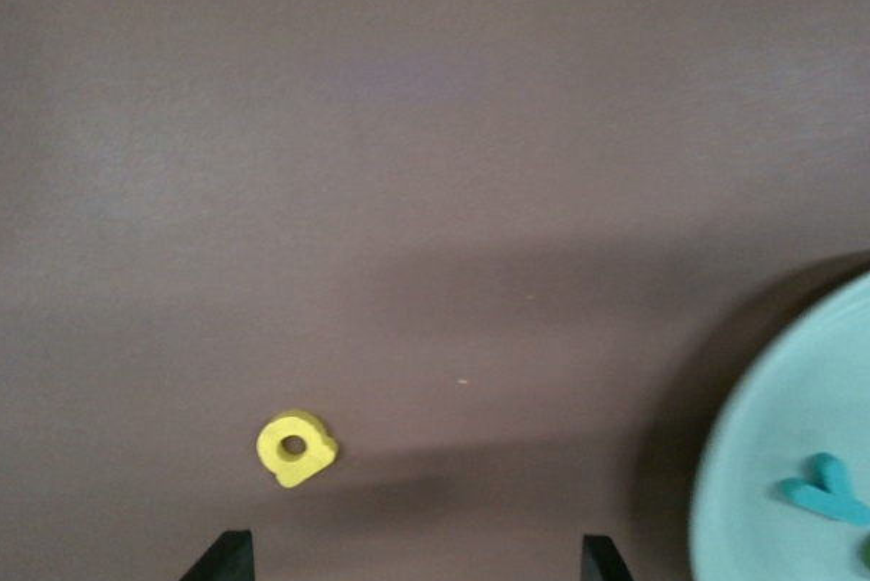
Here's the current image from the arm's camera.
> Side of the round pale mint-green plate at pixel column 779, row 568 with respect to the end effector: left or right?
right
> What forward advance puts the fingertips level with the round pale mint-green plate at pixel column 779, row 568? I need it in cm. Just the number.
5.5
